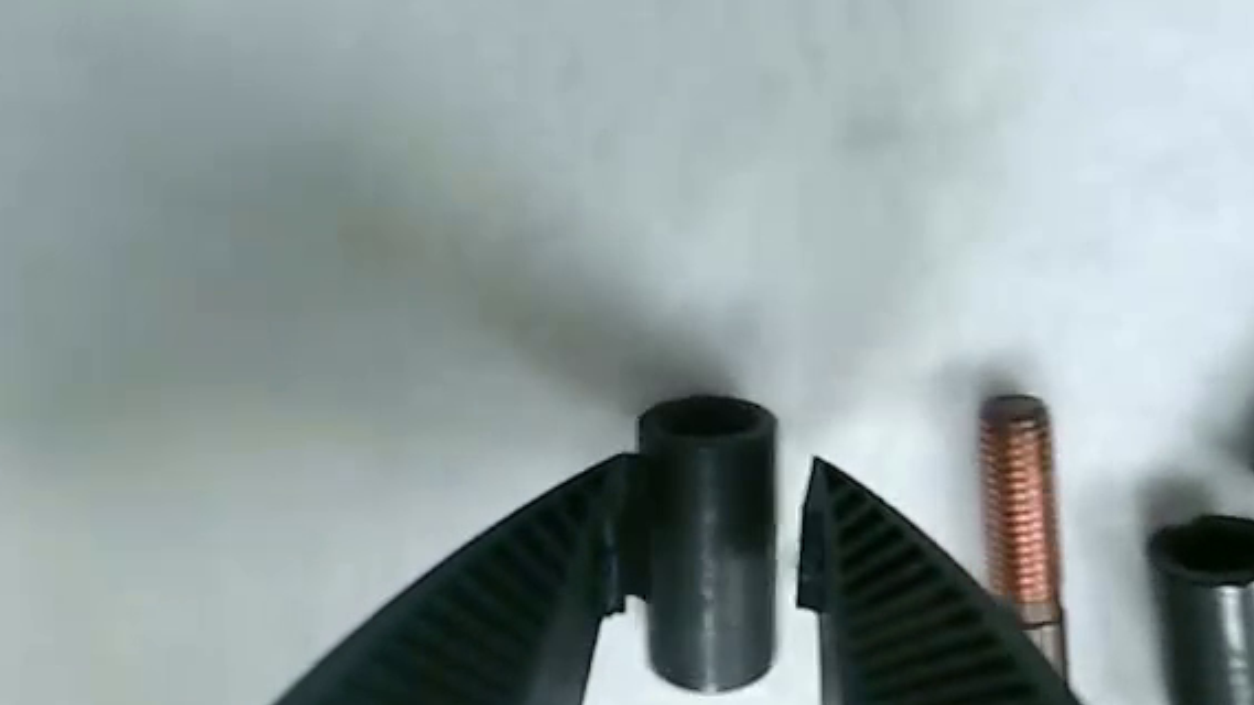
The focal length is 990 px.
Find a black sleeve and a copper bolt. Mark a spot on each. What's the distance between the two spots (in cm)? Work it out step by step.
Black sleeve: at (710, 578), depth ~ 12.5 cm
Copper bolt: at (1019, 503), depth ~ 13.6 cm
Difference across the image ~ 4.3 cm
Depth difference = 13.6 - 12.5 = 1.1 cm
Straight-line distance = sqrt(difference across the image**2 + depth difference**2) = sqrt(4.3**2 + 1.1**2) = 4.4 cm
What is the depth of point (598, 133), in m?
0.128
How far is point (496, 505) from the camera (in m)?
0.144
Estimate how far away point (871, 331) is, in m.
0.135
